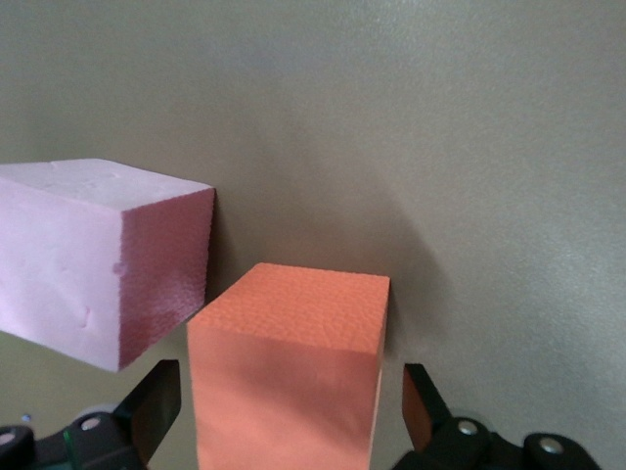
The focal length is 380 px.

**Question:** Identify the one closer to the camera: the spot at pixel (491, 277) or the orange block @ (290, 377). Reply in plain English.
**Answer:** It looks like the orange block @ (290, 377) is nearer.

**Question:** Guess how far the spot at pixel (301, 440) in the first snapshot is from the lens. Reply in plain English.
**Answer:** The depth is 115 millimetres.

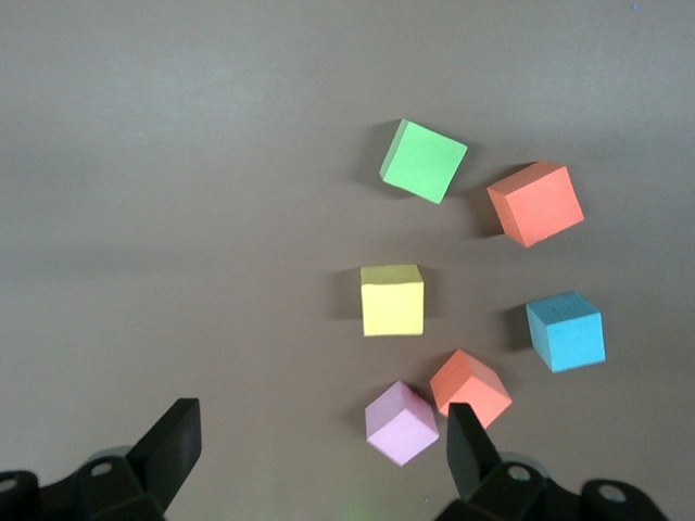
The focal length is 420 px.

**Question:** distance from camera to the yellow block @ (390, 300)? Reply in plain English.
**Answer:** Close to 442 millimetres.

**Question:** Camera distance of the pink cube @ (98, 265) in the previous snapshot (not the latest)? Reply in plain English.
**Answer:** Around 119 millimetres.

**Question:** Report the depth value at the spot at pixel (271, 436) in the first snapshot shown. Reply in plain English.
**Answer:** Somewhere near 118 millimetres.

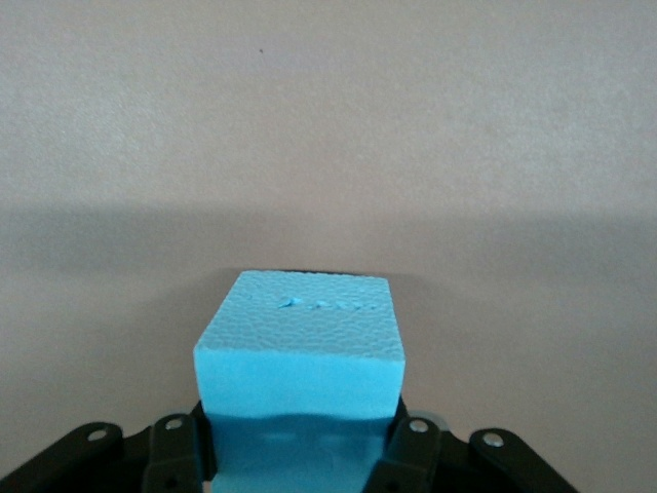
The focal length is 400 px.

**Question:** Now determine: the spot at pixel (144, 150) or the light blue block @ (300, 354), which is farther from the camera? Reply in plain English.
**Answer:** It would be the spot at pixel (144, 150).

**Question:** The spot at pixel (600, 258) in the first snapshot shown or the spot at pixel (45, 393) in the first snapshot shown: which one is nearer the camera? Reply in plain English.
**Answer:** The spot at pixel (600, 258) in the first snapshot shown, I think.

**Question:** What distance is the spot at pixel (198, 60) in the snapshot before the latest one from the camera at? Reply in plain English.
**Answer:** About 423 millimetres from the camera.

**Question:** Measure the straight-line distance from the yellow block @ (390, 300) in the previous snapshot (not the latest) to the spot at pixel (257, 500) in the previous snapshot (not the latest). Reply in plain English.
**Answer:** Estimated: 393 millimetres.

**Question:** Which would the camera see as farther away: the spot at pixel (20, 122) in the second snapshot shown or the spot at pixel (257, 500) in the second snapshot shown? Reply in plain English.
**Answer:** The farther one is the spot at pixel (257, 500) in the second snapshot shown.

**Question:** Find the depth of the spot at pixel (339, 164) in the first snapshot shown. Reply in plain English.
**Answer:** It's 152 millimetres away.

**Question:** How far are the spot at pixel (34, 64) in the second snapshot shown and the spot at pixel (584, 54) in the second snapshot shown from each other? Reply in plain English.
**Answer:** Estimated: 557 millimetres.

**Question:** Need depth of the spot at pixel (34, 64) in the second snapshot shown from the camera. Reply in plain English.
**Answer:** That's 425 millimetres.

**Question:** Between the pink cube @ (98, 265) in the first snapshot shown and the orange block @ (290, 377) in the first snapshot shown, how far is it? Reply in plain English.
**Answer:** ~70 millimetres

